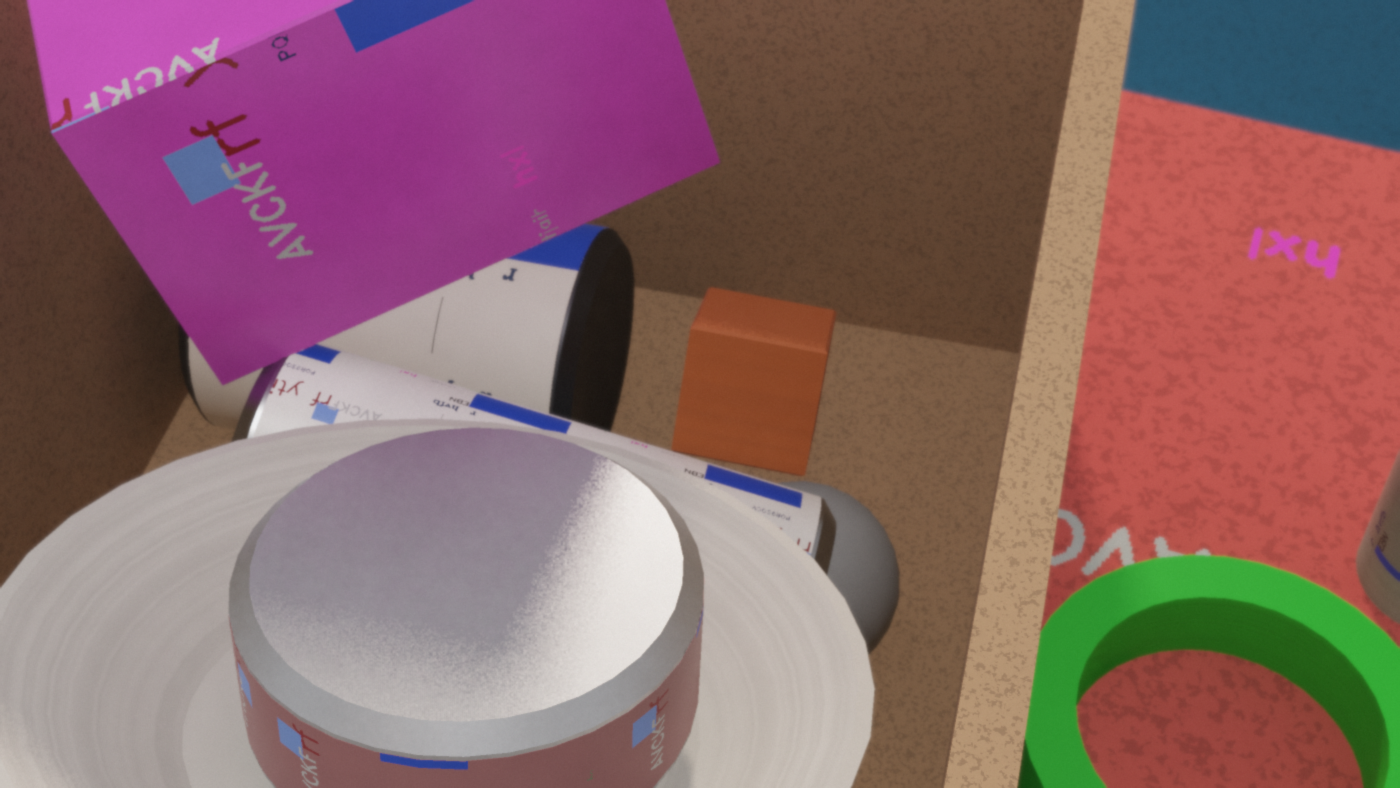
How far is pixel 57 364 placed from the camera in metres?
0.498

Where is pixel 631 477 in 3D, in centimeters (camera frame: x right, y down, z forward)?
(-1.3, 1.6, 37.0)

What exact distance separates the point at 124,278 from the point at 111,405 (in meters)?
0.035

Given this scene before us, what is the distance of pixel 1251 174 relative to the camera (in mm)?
651

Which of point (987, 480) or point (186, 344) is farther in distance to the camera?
point (987, 480)

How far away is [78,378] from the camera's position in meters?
0.511

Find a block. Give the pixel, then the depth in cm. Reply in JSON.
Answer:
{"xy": [753, 381], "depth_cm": 44.4}

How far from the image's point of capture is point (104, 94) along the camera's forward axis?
0.382 metres

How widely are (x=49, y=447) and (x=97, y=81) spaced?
0.481 feet

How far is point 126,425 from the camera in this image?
0.544 m

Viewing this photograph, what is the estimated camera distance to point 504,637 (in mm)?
335

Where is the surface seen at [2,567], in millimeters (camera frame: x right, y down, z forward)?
(-174, 43, 489)

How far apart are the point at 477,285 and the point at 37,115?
11.5 cm

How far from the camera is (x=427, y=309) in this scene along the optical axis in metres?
0.509

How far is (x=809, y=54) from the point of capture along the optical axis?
1.731 feet

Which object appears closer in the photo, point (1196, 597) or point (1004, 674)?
point (1004, 674)

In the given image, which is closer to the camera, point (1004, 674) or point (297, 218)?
point (1004, 674)

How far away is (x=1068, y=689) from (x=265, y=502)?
0.673 feet
